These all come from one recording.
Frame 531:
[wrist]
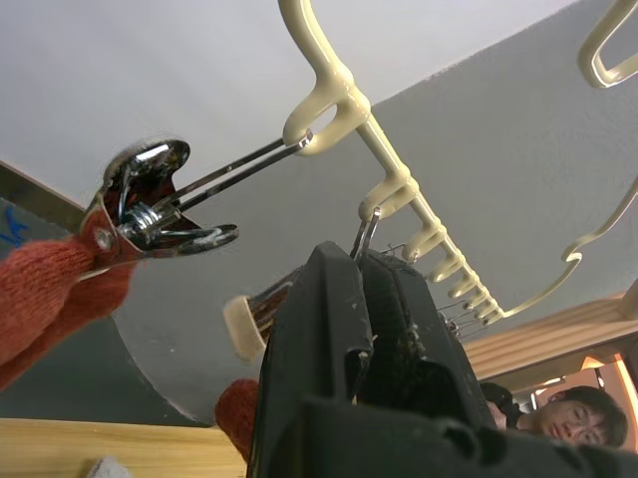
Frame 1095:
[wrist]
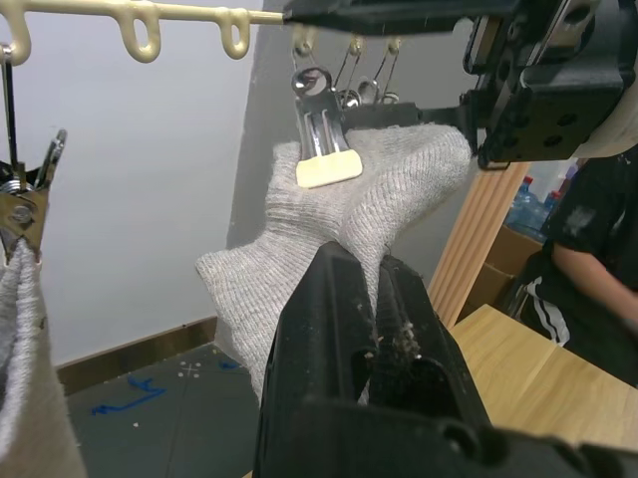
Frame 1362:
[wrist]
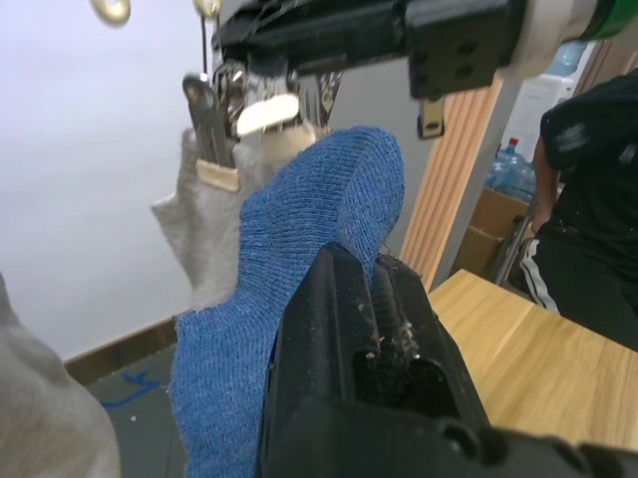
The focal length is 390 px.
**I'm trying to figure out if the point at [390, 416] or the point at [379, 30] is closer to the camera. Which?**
The point at [390, 416].

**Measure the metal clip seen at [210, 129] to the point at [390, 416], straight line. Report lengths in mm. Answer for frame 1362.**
127 millimetres.

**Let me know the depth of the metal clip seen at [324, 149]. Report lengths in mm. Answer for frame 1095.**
143 millimetres.

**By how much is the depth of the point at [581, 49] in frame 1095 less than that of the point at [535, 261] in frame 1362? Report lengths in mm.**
860 millimetres.

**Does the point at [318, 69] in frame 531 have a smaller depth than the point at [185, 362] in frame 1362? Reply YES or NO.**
YES.

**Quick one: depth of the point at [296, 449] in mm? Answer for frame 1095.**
50 millimetres.

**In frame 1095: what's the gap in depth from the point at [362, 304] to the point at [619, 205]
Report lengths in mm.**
755 millimetres.

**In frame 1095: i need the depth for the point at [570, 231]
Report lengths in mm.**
863 millimetres.

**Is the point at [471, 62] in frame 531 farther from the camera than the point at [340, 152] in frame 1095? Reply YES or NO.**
YES.

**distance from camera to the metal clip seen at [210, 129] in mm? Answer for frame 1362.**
150 millimetres.

